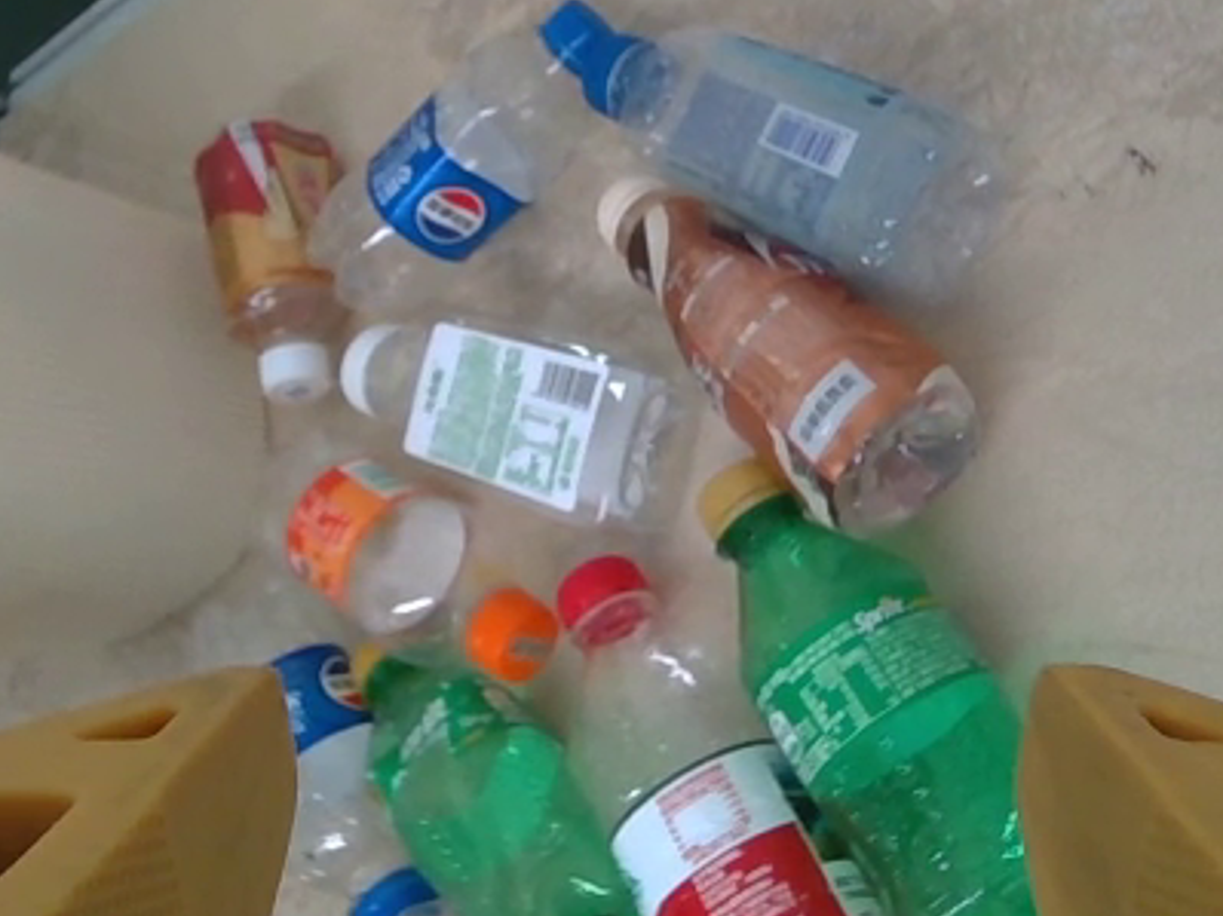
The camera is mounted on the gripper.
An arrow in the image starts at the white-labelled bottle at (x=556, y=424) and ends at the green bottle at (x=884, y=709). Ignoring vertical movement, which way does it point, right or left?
right

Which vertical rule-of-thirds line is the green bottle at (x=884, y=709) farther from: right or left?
left

